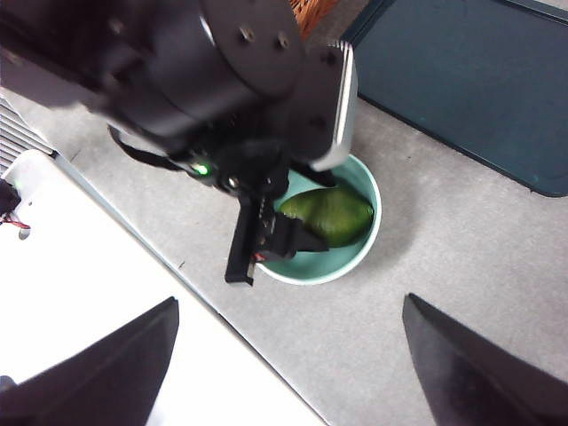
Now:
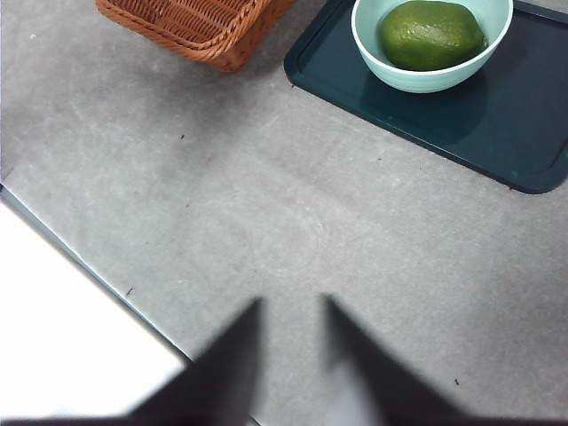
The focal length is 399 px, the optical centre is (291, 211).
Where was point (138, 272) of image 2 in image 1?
[189, 249]
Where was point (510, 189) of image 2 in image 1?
[531, 191]
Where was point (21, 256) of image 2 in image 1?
[88, 229]
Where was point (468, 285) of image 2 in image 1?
[483, 277]
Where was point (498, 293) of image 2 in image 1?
[510, 286]
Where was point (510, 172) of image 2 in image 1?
[532, 176]
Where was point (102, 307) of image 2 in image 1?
[158, 277]
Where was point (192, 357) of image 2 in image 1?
[234, 324]
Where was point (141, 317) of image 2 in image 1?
[191, 287]
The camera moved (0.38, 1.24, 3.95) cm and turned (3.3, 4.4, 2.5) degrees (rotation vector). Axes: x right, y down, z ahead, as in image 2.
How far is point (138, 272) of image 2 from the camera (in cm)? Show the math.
Match in image 1: (189, 249)
Lens distortion: small
Without the rotation = (189, 249) rotated by (-3.3, -4.4, -2.5) degrees = (157, 279)
Parallax in x = 157 − 138 = 19 px
Pixels from centre = 157 − 291 = -134 px
Depth = (focal length × move right − pixels from centre × move ahead) ÷ parallax = (399 × 0.38 − (-134) × 3.95) ÷ 19 = (151.62 − (-529.3)) ÷ 19 = 680.92 ÷ 19 = 35.8 cm
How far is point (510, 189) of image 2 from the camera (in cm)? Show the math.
Match in image 1: (531, 191)
Lens distortion: small
Without the rotation = (531, 191) rotated by (-3.3, -4.4, -2.5) degrees = (490, 205)
Parallax in x = 490 − 510 = -20 px
Pixels from centre = 490 − 291 = 199 px
Depth = (focal length × move right − pixels from centre × move ahead) ÷ parallax = (399 × 0.38 − 199 × 3.95) ÷ (-20) = (151.62 − 786.05) ÷ (-20) = -634.43 ÷ (-20) = 31.7 cm
